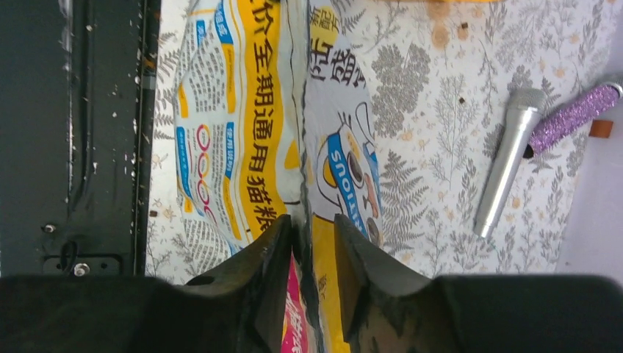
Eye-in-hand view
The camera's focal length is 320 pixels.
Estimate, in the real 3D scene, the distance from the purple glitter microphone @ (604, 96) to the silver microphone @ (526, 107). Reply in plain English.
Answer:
Roughly 6.6 inches in a straight line.
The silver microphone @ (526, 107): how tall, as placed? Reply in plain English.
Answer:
It stands 1.8 inches high.
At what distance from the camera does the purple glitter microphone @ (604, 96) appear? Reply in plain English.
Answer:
Looks like 19.9 inches.
